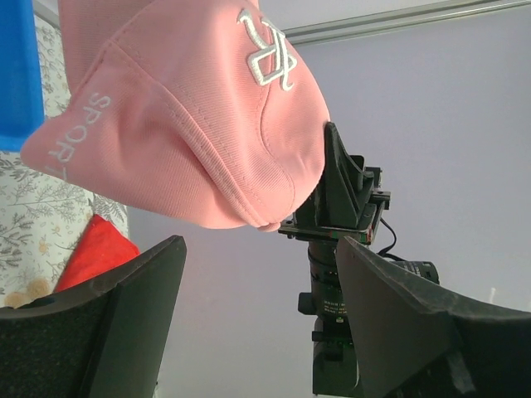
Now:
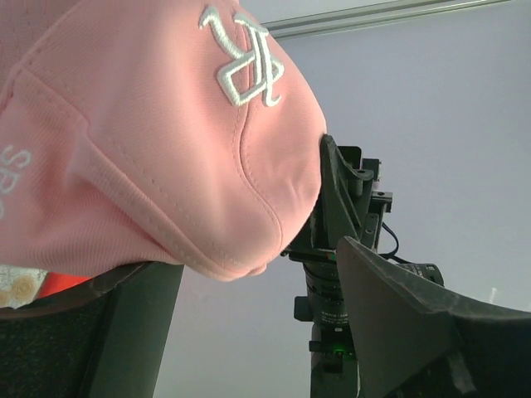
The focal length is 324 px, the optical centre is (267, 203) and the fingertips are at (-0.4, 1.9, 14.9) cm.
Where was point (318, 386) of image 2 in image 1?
[319, 375]
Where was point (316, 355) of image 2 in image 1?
[318, 345]
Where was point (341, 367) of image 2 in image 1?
[341, 357]
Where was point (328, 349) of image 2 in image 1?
[329, 338]
